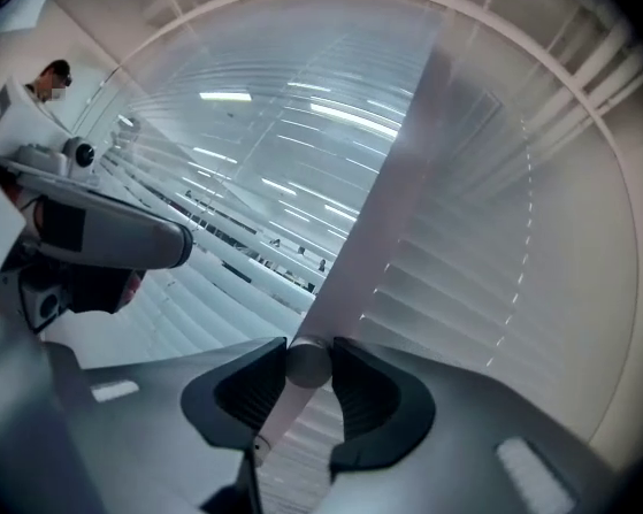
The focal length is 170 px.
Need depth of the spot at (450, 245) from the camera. ~5.5 inches
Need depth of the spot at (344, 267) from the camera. ~4.5 inches
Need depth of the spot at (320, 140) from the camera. ~6.7 inches
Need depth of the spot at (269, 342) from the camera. ~3.9 inches
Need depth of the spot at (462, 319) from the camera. ~5.3 inches
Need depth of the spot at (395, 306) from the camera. ~5.3 inches
